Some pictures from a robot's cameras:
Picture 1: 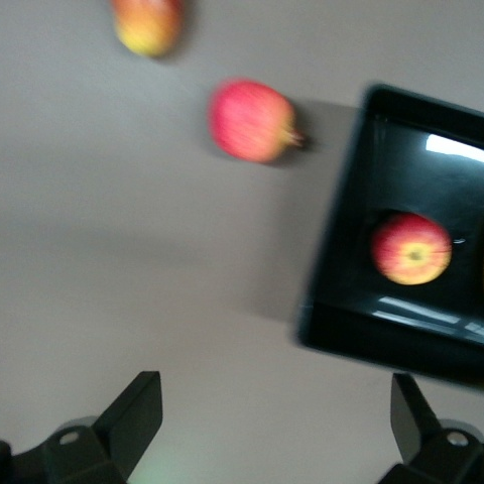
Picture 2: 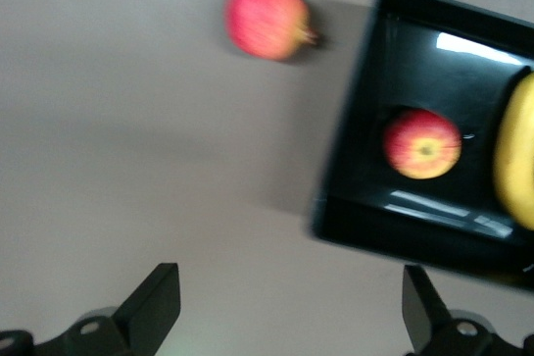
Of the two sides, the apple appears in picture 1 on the right.
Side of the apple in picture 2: right.
